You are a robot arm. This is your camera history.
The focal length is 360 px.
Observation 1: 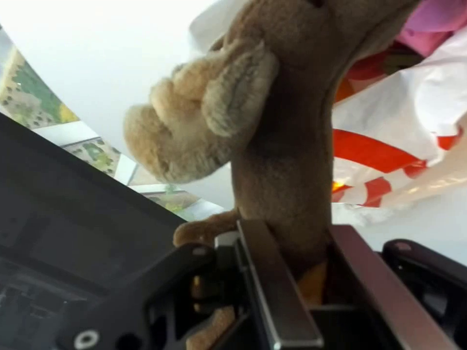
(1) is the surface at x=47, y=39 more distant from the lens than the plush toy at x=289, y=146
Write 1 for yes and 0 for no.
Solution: 1
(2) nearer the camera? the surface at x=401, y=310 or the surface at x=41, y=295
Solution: the surface at x=401, y=310
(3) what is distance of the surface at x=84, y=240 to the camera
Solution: around 118 cm
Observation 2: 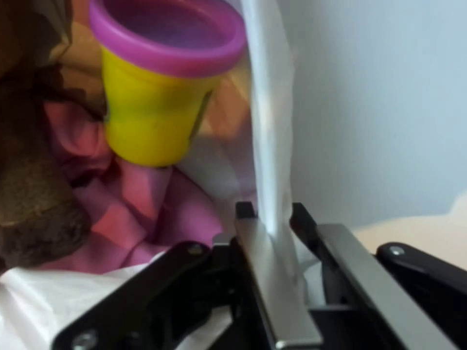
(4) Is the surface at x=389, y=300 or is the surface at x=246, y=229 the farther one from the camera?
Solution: the surface at x=246, y=229
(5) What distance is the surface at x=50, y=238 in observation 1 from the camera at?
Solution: around 111 cm
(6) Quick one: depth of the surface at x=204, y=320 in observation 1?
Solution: around 12 cm
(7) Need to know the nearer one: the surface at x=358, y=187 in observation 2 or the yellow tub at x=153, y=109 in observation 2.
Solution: the yellow tub at x=153, y=109 in observation 2
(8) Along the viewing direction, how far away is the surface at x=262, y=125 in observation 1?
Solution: around 12 cm
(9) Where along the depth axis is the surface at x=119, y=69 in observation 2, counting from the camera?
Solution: around 11 cm
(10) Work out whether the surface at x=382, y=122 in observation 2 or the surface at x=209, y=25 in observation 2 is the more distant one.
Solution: the surface at x=382, y=122 in observation 2
